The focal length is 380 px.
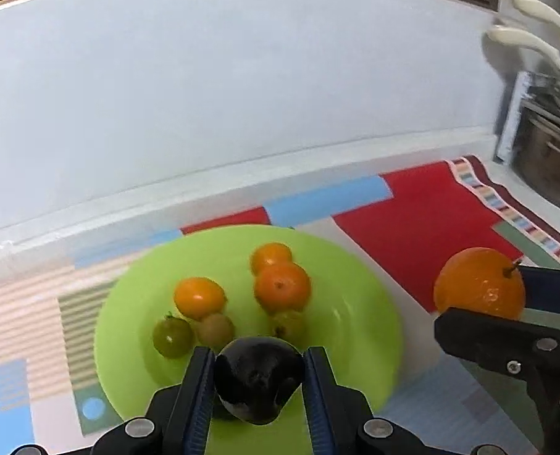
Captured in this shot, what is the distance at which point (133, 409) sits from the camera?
0.638 ft

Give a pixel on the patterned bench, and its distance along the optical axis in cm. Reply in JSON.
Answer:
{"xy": [436, 225], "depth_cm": 39.1}

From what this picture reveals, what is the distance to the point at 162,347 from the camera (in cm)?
23.3

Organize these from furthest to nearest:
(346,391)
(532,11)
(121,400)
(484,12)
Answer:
(484,12) → (532,11) → (121,400) → (346,391)

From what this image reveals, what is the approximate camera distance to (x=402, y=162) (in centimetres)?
45.4

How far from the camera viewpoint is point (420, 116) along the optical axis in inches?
17.86

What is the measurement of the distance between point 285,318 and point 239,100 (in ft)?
0.646

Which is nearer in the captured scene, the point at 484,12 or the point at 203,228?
the point at 203,228

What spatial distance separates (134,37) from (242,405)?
269 mm

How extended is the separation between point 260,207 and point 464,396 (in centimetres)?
25.2

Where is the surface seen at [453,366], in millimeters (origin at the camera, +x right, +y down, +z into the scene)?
(131, 100, 248)

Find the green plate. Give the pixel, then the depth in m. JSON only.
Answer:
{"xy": [360, 336], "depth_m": 0.256}

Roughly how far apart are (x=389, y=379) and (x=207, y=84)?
268 mm

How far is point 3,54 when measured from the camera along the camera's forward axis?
0.660 feet

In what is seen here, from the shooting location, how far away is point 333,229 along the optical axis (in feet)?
1.235

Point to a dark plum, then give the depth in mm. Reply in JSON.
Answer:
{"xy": [259, 381], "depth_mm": 101}

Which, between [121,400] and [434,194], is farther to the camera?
[434,194]

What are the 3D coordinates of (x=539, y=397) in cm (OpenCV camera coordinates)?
(7.8, 4.8, 8.5)

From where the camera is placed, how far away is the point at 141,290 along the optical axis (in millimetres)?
280

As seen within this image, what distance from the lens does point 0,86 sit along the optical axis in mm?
213
